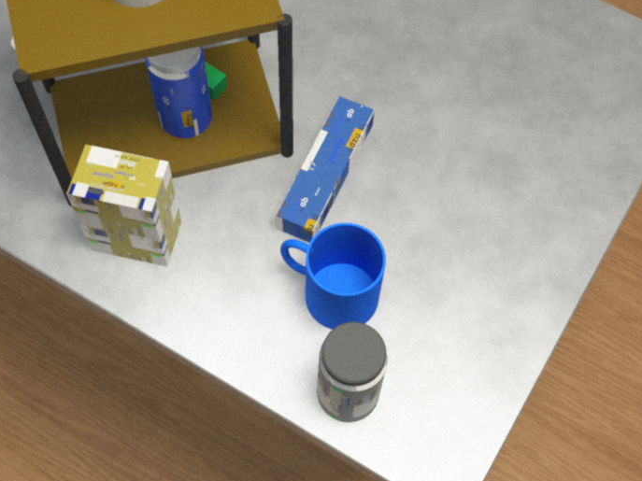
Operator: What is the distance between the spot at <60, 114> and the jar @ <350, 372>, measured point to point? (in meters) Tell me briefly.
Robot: approx 0.54 metres
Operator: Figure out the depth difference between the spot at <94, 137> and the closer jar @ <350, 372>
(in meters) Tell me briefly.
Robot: by 0.26 metres
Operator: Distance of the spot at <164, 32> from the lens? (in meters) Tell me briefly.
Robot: It's 1.04 metres away.
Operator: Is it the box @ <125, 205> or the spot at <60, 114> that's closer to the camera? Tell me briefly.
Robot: The box @ <125, 205> is in front.
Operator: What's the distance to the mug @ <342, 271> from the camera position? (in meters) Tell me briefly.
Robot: Roughly 1.22 metres.
